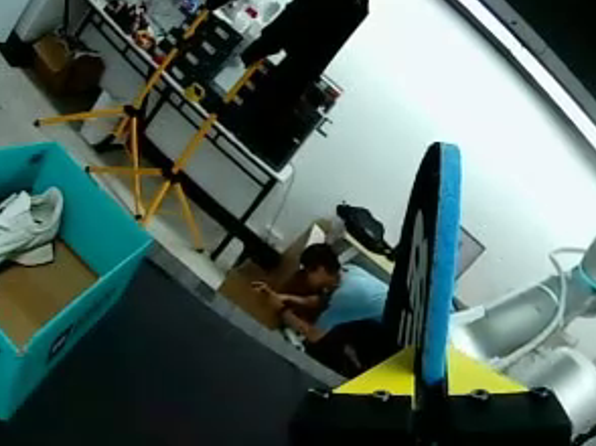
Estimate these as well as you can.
How far from the camera would you say point (290,151) is (metres)? Round it. 2.8m
Which sits further from the lens, point (282,400) or point (329,171)? Point (329,171)
Point (432,90) or point (266,41): which one is farther away from the camera? Point (432,90)
